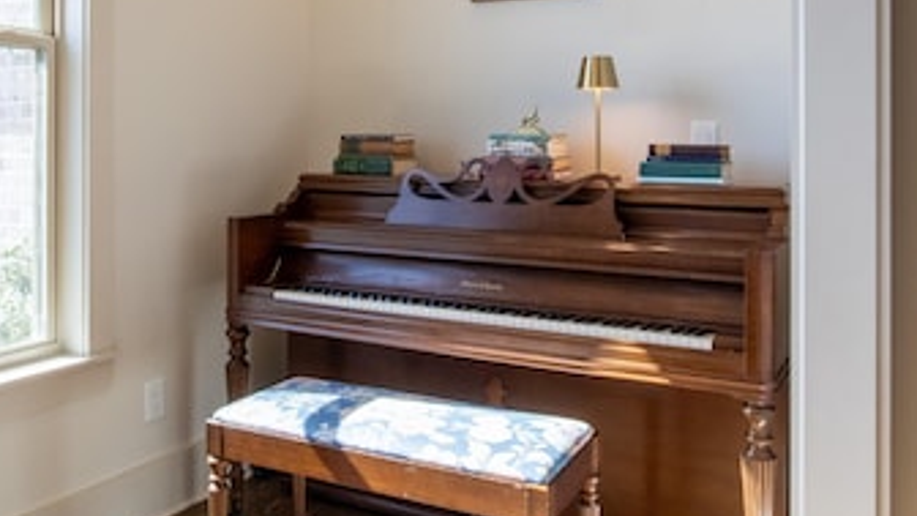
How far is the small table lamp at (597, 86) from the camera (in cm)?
251.8
